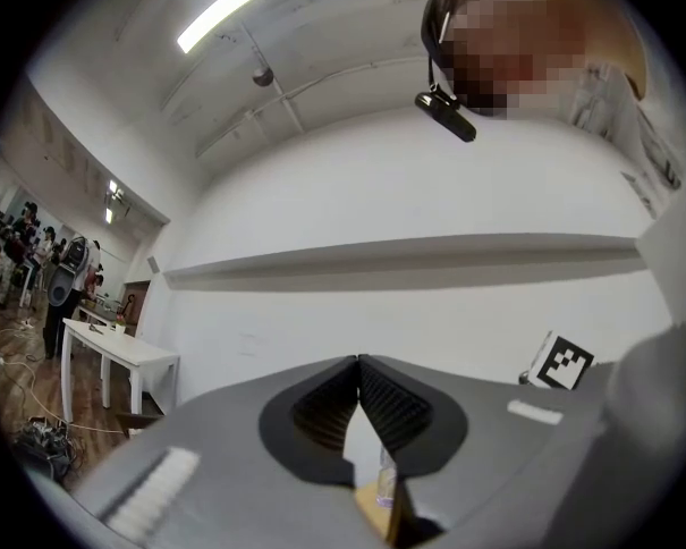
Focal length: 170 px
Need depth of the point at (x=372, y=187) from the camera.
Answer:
0.786 m
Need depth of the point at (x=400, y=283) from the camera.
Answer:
0.708 m
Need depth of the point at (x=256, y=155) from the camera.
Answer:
1.689 m
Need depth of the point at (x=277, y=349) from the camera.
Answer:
0.771 m
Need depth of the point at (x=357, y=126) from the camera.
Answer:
1.187 m
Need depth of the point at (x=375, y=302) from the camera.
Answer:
0.713 m
